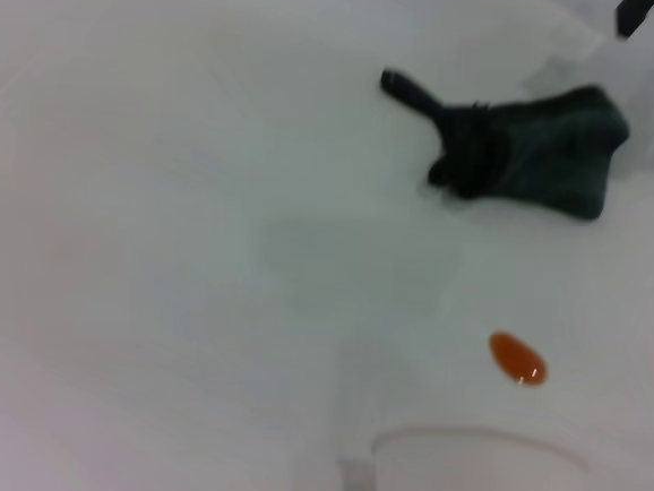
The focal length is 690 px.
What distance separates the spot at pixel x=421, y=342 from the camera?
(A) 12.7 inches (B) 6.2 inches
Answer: (A)
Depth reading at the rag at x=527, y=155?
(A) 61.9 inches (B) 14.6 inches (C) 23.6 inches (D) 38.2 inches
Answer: (B)
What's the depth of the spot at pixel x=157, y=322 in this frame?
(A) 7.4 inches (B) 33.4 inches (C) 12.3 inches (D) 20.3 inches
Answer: (C)
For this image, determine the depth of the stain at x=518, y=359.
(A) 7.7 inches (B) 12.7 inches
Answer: (B)
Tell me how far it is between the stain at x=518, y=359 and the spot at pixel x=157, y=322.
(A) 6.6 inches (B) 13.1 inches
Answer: (A)
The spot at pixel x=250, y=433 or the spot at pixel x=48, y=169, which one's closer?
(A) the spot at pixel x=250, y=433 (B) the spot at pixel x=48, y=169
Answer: (A)
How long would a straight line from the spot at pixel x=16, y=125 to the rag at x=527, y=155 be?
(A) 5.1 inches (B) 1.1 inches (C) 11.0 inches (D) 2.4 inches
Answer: (C)
